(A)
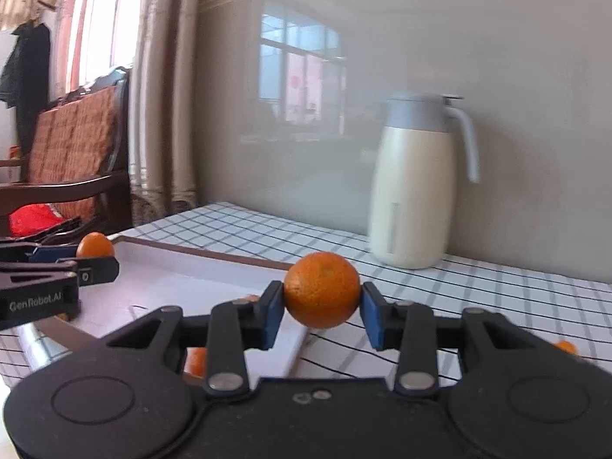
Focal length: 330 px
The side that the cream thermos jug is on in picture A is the right.
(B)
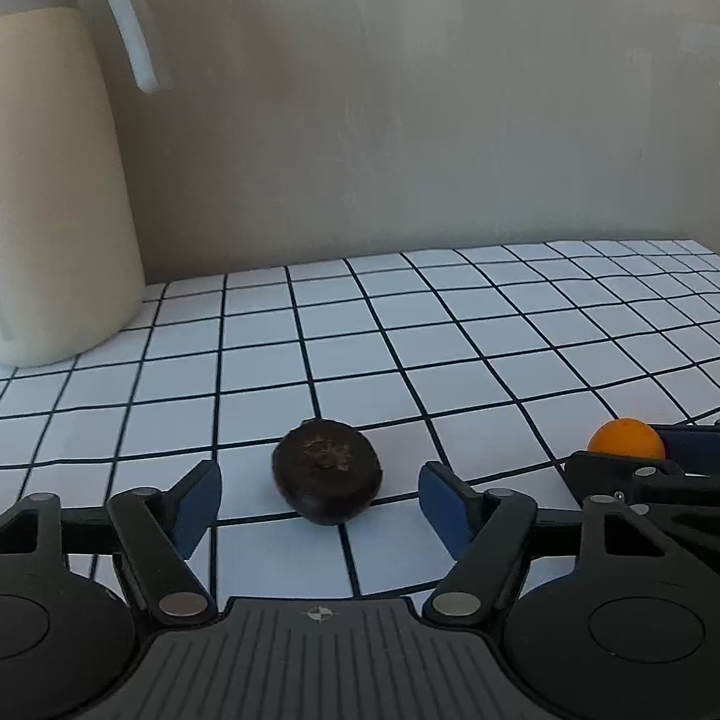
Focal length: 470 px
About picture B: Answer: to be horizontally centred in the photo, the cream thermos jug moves right.
